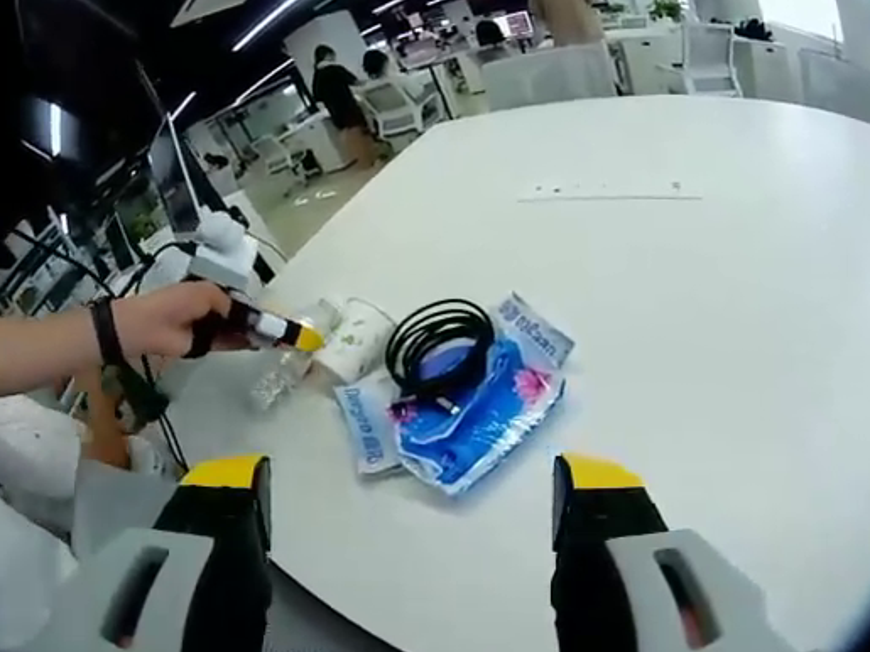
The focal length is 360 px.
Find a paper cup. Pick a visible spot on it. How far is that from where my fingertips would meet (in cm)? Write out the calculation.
Where the fingertips would meet: pixel (430, 447), depth ≈ 12.8 cm
Paper cup: pixel (353, 352), depth ≈ 35.5 cm
Ahead = object depth − fingertip depth = 35.5 − 12.8 = 22.7 cm
Right of the fingertips ≈ -5.8 cm
Down from the fingertips ≈ -0.4 cm
Distance = √(ahead² + right² + down²) = √(22.7² + (-5.8)² + (-0.4)²) = 23.4 cm
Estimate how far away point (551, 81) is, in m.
0.920
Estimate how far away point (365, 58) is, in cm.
245.5
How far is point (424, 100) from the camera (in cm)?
274.3
